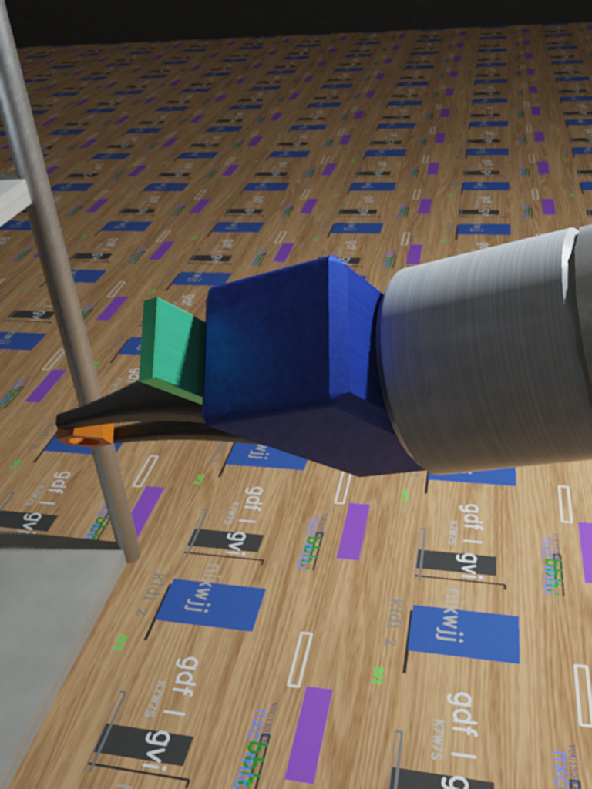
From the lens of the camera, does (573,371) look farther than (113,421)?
No

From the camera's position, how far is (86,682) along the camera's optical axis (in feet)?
1.887

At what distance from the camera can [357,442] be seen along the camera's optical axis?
248 millimetres

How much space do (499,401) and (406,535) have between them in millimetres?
485

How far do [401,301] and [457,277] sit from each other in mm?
16

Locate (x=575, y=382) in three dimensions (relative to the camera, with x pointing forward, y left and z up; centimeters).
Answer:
(19.7, -6.9, 0.3)

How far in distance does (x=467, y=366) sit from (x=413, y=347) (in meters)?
0.016

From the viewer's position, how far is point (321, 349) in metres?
0.212

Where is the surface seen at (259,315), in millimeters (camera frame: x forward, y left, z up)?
(226, 10, 22)

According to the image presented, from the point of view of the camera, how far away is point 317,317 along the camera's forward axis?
0.215 metres

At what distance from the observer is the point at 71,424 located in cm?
30.4

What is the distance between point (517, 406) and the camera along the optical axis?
0.677 feet

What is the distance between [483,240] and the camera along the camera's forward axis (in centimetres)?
118.2

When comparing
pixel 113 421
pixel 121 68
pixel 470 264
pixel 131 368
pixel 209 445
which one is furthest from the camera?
pixel 121 68

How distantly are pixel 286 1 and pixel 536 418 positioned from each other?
2861 mm

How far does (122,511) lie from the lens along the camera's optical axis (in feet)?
2.112

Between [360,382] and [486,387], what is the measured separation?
0.108 feet

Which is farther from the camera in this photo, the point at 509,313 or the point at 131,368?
the point at 131,368

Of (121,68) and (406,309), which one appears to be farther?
(121,68)

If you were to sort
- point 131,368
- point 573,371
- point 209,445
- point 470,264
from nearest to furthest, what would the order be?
point 573,371 < point 470,264 < point 209,445 < point 131,368

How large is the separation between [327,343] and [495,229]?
107.0 centimetres

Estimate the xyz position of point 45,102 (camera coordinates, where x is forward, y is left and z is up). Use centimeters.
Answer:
(218.9, 68.3, 79.9)

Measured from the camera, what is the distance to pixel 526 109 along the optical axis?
5.790 feet
